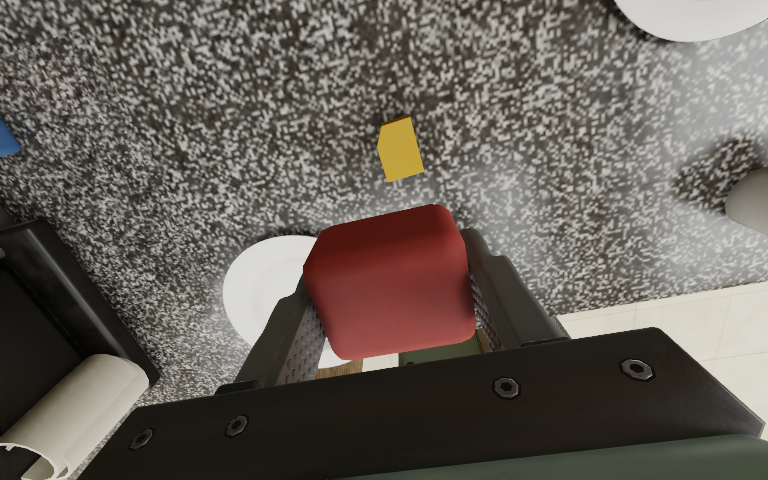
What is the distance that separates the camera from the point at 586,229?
1.595ft

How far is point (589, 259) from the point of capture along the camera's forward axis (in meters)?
0.51

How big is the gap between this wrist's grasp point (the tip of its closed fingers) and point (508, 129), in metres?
0.36

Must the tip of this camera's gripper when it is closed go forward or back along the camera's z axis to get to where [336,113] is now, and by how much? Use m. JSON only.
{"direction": "forward", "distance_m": 0.274}

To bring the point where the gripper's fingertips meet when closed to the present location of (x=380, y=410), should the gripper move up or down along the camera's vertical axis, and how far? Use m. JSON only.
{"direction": "down", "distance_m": 0.019}

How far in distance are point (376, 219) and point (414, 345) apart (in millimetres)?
52

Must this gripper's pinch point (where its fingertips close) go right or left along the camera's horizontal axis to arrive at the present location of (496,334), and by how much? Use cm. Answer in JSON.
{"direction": "right", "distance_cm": 2.6}

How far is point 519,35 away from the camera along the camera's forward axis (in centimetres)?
38.2

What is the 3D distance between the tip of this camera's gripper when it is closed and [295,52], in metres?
0.37

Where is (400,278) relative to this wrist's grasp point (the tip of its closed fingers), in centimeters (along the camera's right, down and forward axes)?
(0.1, 0.2, -4.4)

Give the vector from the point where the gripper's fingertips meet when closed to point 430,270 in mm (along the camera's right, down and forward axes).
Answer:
(11, 0, -45)

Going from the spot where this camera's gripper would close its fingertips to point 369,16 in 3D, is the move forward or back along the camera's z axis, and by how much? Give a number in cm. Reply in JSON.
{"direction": "forward", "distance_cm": 22.7}

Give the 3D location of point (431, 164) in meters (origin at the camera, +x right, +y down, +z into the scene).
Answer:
(0.068, -0.107, 0.451)

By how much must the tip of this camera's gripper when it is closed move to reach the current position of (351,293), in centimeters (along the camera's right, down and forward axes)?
(-1.6, 0.8, -4.0)

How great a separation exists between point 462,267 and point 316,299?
0.05 m

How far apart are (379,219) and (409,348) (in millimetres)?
52

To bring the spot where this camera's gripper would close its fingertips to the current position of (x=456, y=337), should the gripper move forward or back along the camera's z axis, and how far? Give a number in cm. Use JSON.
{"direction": "back", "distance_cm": 3.3}

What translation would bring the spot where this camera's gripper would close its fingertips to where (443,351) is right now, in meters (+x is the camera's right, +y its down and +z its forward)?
(0.193, 0.360, 0.903)

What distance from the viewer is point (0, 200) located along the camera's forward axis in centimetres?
49.7

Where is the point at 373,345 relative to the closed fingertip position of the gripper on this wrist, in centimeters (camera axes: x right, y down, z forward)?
(-0.9, 3.0, -3.1)
